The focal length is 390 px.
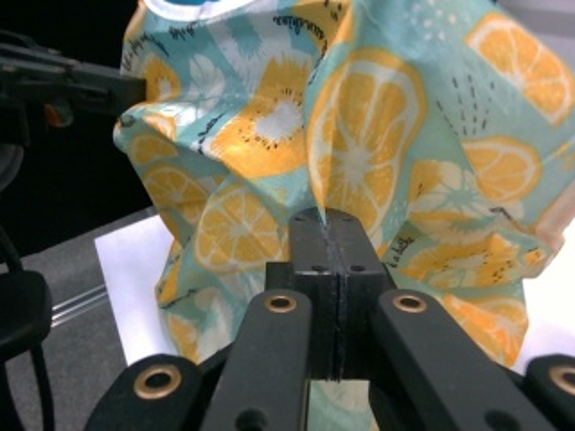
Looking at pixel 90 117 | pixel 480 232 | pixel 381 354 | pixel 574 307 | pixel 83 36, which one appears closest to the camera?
pixel 381 354

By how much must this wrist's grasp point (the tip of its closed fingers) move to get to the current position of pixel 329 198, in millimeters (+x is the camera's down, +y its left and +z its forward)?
(-12, -5, 15)

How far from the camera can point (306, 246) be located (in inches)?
3.62

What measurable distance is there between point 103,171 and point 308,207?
1.31 m

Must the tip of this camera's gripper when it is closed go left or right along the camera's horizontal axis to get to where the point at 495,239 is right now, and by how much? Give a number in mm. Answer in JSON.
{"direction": "right", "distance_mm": 71}

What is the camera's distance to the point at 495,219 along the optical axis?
142 mm

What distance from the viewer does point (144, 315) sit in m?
0.33

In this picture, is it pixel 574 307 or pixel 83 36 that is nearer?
pixel 574 307

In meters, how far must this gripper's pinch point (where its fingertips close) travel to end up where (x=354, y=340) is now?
0.04

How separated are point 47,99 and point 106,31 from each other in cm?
95.7

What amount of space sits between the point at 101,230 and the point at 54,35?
2.473 ft

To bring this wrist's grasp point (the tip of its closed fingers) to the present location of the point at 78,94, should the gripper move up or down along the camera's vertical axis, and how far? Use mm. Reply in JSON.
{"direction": "up", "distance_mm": 77}

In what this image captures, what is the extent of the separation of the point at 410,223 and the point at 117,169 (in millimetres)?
1318

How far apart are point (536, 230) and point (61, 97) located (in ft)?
0.81

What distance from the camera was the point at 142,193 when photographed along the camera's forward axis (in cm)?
139.1

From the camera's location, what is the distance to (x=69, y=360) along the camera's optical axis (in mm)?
1099

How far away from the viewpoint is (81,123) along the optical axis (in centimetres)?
117.8

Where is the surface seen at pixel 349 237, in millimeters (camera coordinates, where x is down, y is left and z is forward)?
(6, -15, 96)

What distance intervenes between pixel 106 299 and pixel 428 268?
1296 millimetres

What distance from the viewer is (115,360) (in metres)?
1.08

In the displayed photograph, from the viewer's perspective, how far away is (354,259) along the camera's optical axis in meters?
0.09

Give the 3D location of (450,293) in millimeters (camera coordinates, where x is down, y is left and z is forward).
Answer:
(34, -70, 168)

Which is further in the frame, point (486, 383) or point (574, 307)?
point (574, 307)

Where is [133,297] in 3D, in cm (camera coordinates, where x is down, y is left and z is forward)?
(7.3, 13.7, 34.6)

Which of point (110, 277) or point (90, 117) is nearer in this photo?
point (110, 277)

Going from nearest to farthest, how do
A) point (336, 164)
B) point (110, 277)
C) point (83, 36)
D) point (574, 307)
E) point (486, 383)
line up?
point (486, 383), point (336, 164), point (574, 307), point (110, 277), point (83, 36)

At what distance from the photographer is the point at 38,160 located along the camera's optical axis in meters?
1.17
